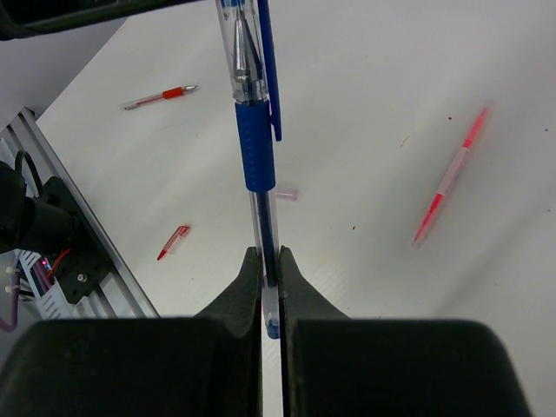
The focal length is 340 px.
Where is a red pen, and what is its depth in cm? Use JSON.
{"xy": [450, 174], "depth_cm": 29.6}
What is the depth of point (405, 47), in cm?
35.9
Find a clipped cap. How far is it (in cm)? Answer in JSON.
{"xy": [266, 61], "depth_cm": 9.0}
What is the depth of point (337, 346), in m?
0.033
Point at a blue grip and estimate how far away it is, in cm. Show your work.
Position in the image: (255, 148)
Opposite edges: (251, 102), (260, 192)
Apparent span = sqrt((260 - 251)^2 + (192 - 102)^2) = 90 px
Actual span: about 2.7 cm
Distance from the camera = focal length * actual span / apparent span = 340 * 2.7 / 90 = 10.2 cm
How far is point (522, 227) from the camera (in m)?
0.267
